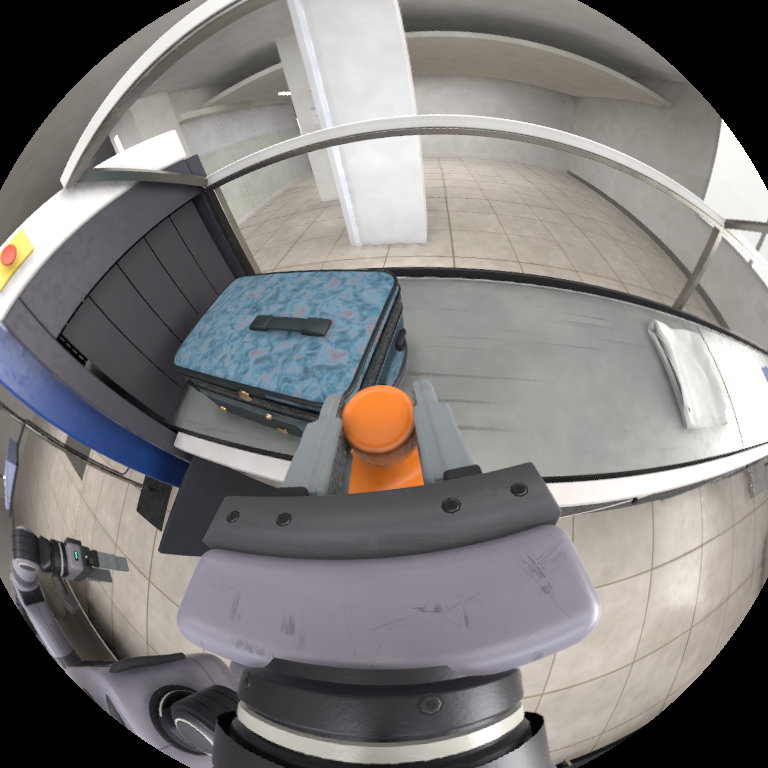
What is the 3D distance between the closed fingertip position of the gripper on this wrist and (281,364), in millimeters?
244

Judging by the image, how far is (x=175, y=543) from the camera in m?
0.458

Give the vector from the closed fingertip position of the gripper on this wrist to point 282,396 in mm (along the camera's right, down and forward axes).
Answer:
(-129, 2, 164)

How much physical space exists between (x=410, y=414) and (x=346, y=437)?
1.30 inches

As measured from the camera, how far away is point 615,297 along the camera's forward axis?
568 millimetres

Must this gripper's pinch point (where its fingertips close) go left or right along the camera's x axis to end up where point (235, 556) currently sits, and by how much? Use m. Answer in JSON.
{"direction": "left", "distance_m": 0.036}

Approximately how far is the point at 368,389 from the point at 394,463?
0.042 metres

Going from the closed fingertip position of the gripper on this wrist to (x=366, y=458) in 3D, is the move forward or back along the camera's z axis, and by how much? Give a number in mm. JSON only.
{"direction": "back", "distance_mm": 24}

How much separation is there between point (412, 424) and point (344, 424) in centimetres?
3.4

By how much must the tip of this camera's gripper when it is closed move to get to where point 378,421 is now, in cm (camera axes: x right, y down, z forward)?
(-0.1, 0.4, -2.7)

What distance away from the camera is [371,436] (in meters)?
0.122

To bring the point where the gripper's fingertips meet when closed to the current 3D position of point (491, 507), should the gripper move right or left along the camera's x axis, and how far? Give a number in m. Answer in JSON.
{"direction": "right", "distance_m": 0.027}

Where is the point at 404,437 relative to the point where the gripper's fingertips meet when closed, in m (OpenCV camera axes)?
(0.011, 0.011, -0.034)

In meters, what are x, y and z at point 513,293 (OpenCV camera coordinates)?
(0.361, -0.252, 0.630)

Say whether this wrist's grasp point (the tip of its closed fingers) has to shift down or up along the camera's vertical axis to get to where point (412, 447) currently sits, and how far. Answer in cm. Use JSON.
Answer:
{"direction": "down", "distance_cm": 1.9}

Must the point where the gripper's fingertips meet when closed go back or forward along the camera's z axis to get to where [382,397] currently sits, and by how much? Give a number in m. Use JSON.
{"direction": "back", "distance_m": 0.020}

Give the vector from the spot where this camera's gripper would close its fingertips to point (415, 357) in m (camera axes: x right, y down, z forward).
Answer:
(0.070, -0.071, 0.405)

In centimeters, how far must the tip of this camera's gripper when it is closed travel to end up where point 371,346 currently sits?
19.9

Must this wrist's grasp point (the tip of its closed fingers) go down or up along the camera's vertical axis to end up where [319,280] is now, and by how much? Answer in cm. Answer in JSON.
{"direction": "up", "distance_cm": 20.6}

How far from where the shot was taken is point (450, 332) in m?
0.582
